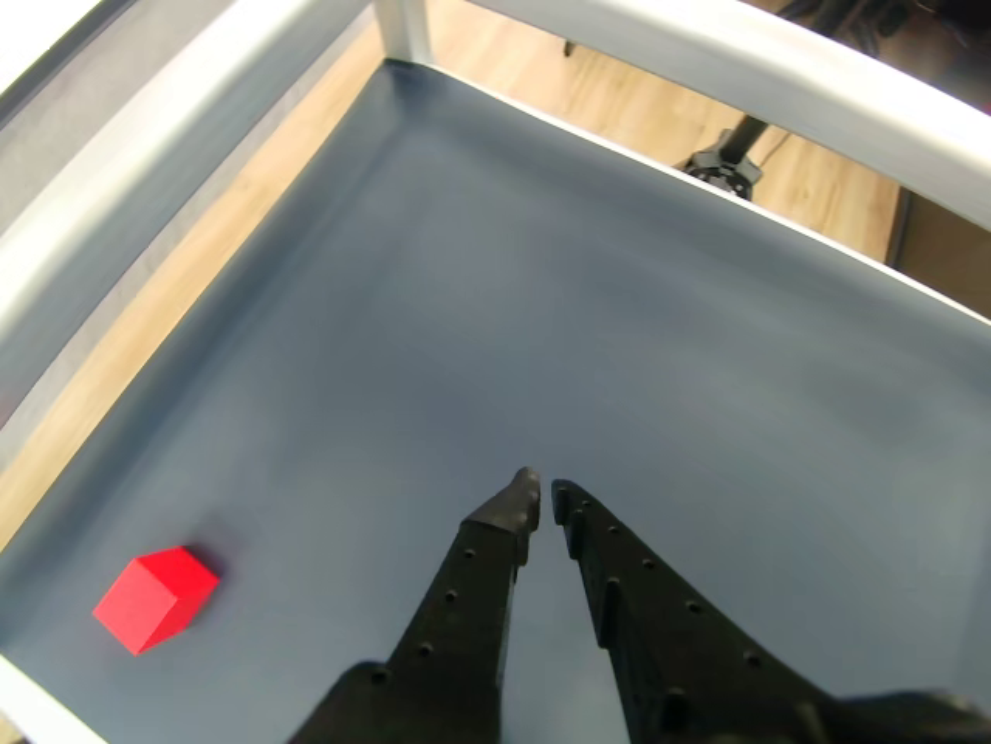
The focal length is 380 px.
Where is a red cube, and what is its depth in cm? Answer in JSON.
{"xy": [155, 597], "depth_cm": 17.2}
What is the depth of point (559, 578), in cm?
20.4
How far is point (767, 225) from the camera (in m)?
0.26
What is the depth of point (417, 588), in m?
0.20
